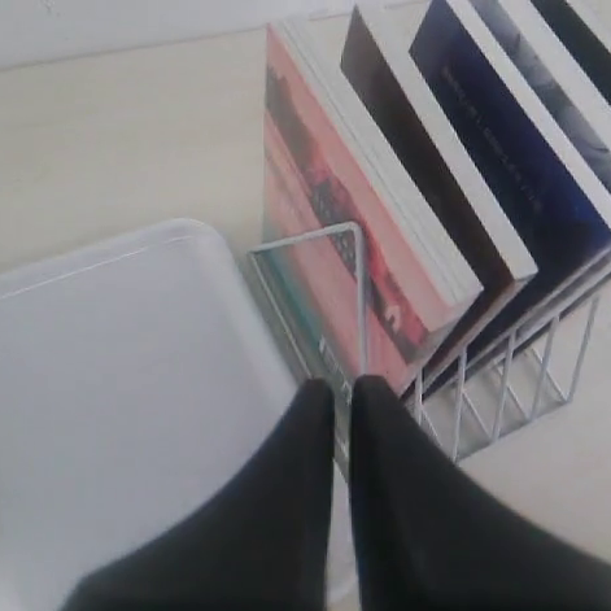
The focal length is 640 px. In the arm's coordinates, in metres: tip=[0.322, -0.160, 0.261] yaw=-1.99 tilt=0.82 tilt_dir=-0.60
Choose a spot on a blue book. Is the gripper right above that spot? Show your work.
Blue book: pixel (554, 200)
Where the gripper would land: (253, 544)
Gap right in the image ≈ 0.107 m
Gap up in the image ≈ 0.128 m
Image right, in the arm's axes = (cos(yaw), sin(yaw)) = (cos(-1.99), sin(-1.99)) = (-0.407, -0.913)
Image up, in the arm's axes = (-sin(yaw), cos(yaw)) = (0.913, -0.407)
Move = gap right × image right + gap up × image up = 0.107 × (-0.407, -0.913) + 0.128 × (0.913, -0.407) = (0.073, -0.150) m
New position = tip + move = (0.322, -0.160) + (0.073, -0.150) = (0.395, -0.310) m
Length of the move = √(0.073² + (-0.150)²) = 0.167 m
Lined up (within 0.02 m)? 0.167 ≥ 0.02, so no
